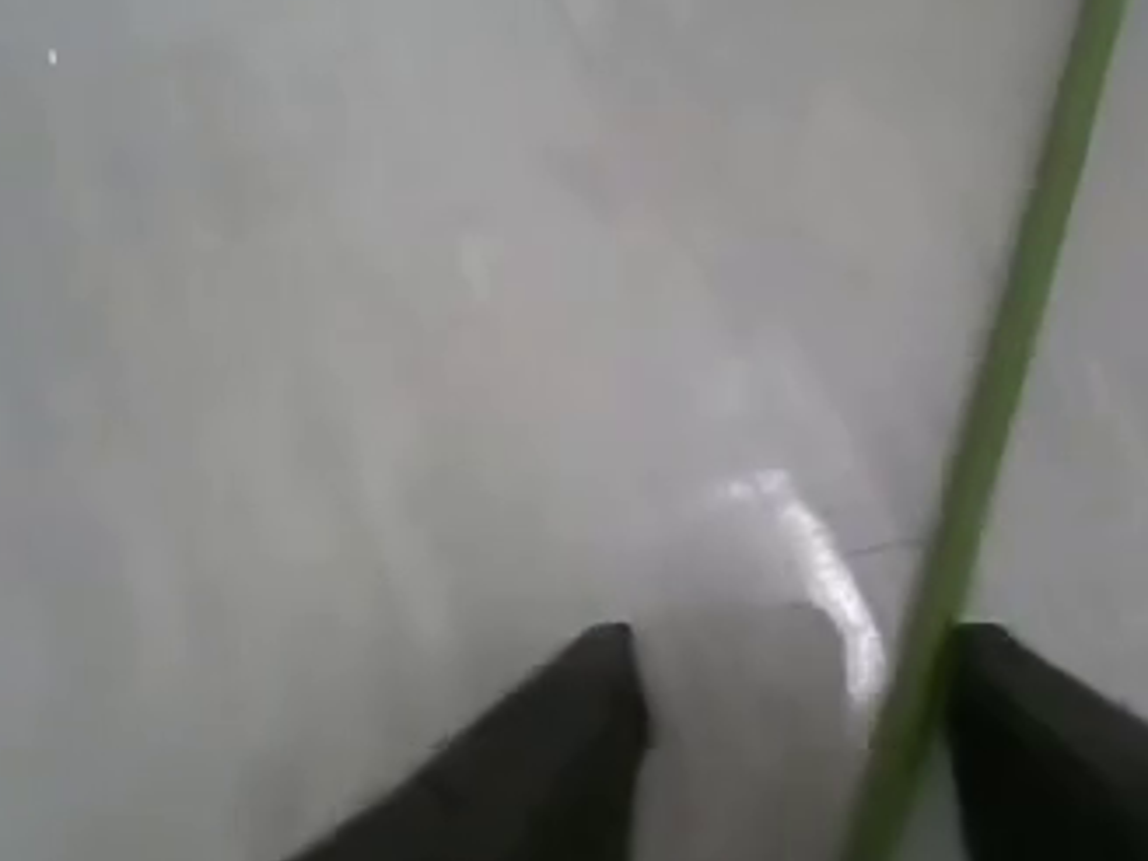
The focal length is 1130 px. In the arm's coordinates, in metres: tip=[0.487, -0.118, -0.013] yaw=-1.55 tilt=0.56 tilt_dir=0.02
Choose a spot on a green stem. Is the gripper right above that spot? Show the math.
Green stem: at (908, 715)
Where the gripper would land: (800, 678)
Error right in the picture ~ 0.009 m
Error up in the picture ~ -0.003 m
Picture right, in the arm's axes = (cos(yaw), sin(yaw)) = (cos(-1.55), sin(-1.55)) = (0.021, -1.000)
Picture up, in the arm's axes = (-sin(yaw), cos(yaw)) = (1.000, 0.021)
Move = error right * picture right + error up * picture up = 0.009 * (0.021, -1.000) + (-0.003) * (1.000, 0.021) = (-0.003, -0.009) m
Target = tip + move = (0.487, -0.118) + (-0.003, -0.009) = (0.484, -0.127) m
Length of the move = sqrt((-0.003)**2 + (-0.009)**2) = 0.009 m
Lined up (within 0.02 m)? 0.009 < 0.02, so yes
